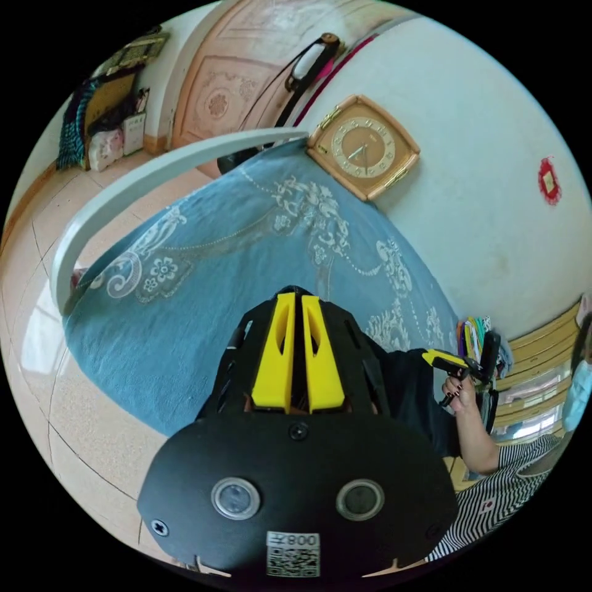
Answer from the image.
Pixel (x=393, y=186) — depth? A rough figure will do. -> about 884 mm
Find out if pixel (x=334, y=230) is farther than 870 mm from the camera -> no
260 mm — is pixel (x=266, y=222) closer than that to the camera? -> no
What's nearer the camera in this picture, pixel (x=426, y=259) or pixel (x=168, y=260)? -> pixel (x=168, y=260)
Roughly how far is pixel (x=266, y=222) from pixel (x=334, y=230) in the actual scene? A rough figure will do. -> about 302 mm
Estimate how far from the lens pixel (x=375, y=447) is. A rough figure will do. -> about 42 mm
